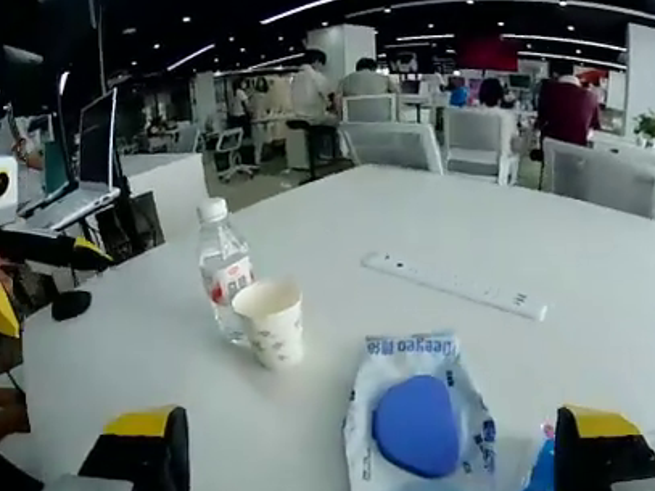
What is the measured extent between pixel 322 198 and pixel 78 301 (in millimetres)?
658

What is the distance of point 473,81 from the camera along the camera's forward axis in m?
2.878

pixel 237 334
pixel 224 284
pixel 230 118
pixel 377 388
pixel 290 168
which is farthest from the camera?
pixel 230 118

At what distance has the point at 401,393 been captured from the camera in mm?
302

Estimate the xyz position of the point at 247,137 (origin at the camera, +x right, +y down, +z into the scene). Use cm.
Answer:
(-121.4, -159.9, 480.1)

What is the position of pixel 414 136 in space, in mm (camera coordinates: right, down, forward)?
(291, -378, 1098)

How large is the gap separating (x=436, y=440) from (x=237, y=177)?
15.006 ft

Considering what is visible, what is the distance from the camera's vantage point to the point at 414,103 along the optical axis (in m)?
3.717

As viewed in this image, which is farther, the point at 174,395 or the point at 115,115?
the point at 115,115

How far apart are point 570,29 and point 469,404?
6340mm

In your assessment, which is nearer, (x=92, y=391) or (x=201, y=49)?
(x=92, y=391)

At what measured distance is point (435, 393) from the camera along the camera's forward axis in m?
0.297

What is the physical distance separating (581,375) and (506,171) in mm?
2306

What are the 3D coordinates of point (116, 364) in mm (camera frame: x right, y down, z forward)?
(-299, 159, 389)

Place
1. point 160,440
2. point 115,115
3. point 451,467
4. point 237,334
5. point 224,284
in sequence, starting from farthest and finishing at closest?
1. point 115,115
2. point 237,334
3. point 224,284
4. point 451,467
5. point 160,440

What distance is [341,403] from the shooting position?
31.8 centimetres

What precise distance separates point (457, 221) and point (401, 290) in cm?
30.4

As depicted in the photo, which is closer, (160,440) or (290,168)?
(160,440)

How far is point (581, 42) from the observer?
366.8cm

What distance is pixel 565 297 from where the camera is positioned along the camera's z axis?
16.43 inches

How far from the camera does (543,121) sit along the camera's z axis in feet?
6.844

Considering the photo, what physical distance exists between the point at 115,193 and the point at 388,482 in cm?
79.9

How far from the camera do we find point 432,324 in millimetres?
414
